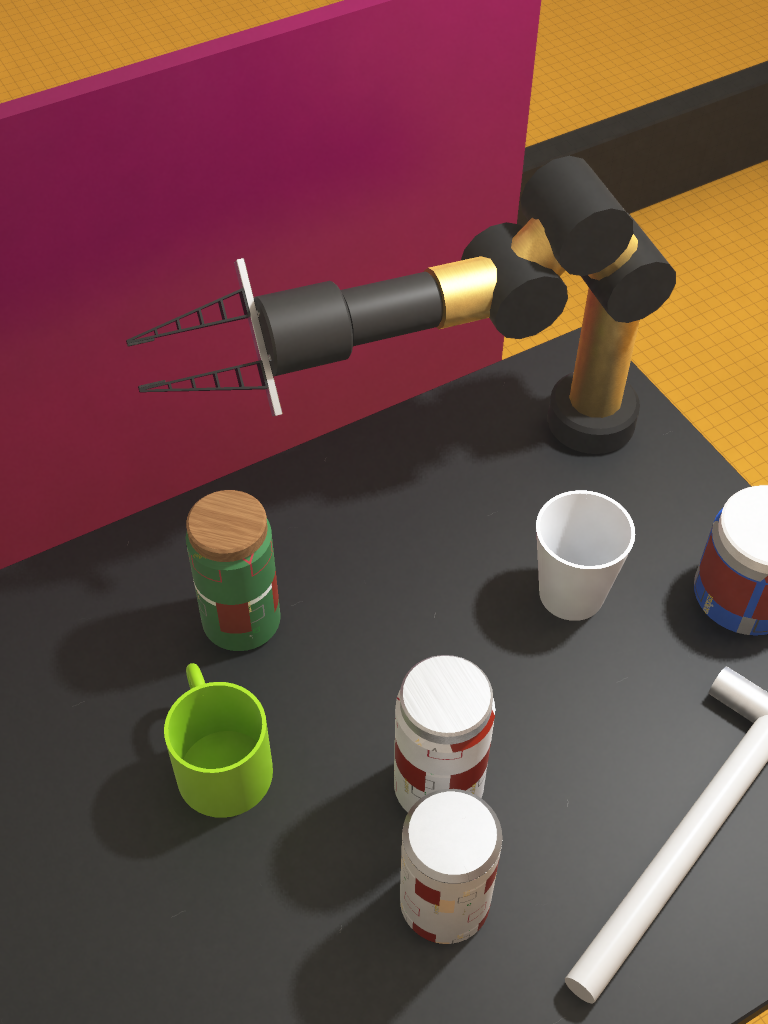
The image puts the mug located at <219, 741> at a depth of 39.6 in.
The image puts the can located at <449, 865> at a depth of 32.3 in.
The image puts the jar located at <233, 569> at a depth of 37.9 in.
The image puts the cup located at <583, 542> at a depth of 42.8 in.
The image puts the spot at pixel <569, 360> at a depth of 50.1 in.
